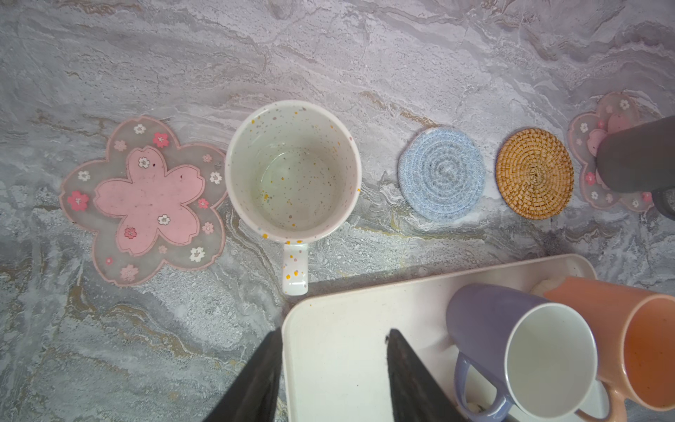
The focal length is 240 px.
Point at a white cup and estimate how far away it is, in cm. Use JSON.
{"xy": [292, 172], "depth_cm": 24.2}
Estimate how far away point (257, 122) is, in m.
0.159
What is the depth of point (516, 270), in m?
0.285
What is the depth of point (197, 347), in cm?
23.7
